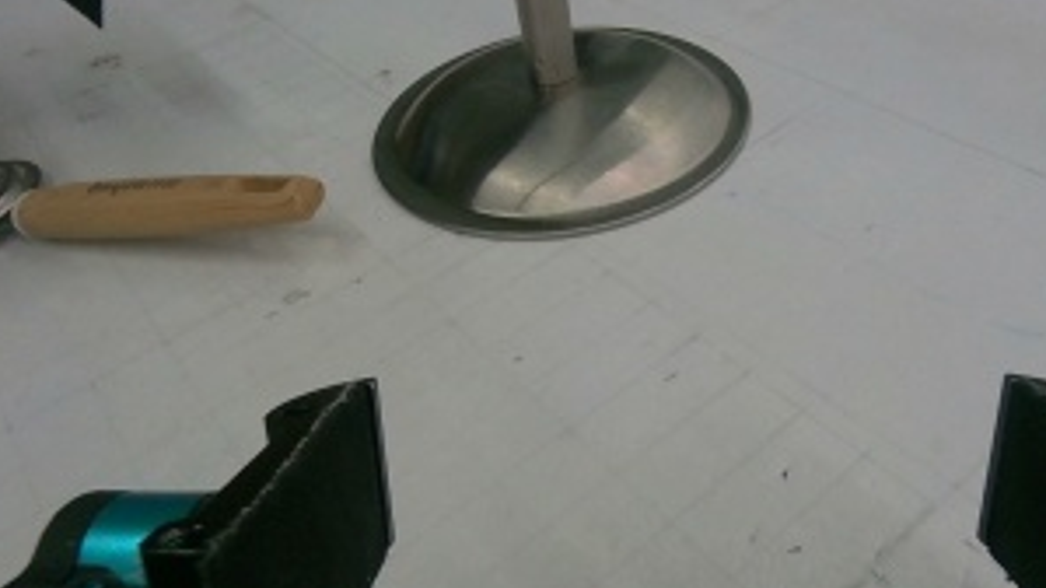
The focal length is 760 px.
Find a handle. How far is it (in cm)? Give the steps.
Location: (127, 208)
Endpoints: (168, 181), (171, 236)
Span in the image = sqrt((171 - 168)^2 + (236 - 181)^2) = 55 px
True span ≈ 1.8 cm
Depth = focal length * true span / span in the image = 760 * 1.8 / 55 = 24.9 cm
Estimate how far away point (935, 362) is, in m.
0.203
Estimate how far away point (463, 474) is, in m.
0.194
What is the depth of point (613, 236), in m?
0.250
